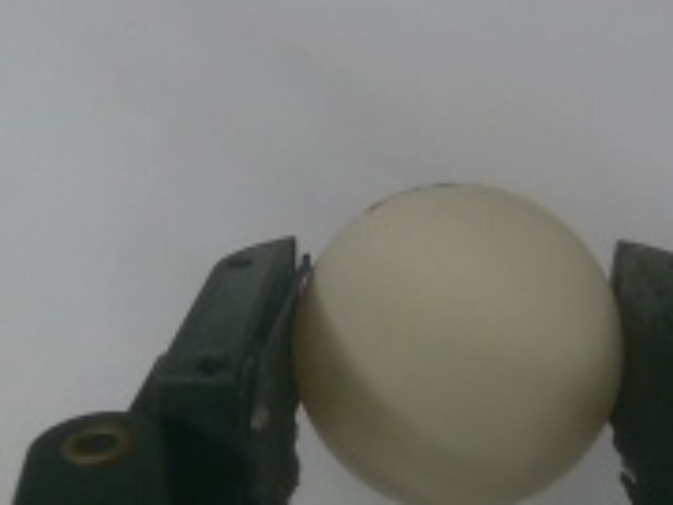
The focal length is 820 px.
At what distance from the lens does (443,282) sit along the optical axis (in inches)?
3.42

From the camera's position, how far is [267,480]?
7.8cm

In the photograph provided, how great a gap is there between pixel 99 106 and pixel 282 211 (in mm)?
64

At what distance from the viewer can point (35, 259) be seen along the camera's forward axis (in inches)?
8.51

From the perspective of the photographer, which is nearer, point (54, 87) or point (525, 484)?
point (525, 484)

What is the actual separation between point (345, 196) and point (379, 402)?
5.24 inches

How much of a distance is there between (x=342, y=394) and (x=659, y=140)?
0.536ft

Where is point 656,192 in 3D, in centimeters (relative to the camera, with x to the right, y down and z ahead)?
(8.5, -1.6, 21.3)

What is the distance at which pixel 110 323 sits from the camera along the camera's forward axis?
0.681ft

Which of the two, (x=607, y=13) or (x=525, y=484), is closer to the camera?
(x=525, y=484)

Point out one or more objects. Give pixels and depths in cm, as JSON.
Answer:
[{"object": "cream ball", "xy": [454, 346], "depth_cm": 8.7}]

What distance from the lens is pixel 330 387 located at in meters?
0.09

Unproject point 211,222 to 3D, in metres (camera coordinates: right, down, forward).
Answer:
(-0.033, -0.008, 0.218)

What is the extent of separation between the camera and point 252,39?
0.796 ft

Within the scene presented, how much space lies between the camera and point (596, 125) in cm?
22.3

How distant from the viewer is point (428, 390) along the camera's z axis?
0.09m

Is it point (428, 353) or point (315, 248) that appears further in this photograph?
point (315, 248)

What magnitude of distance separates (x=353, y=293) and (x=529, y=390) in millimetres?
22
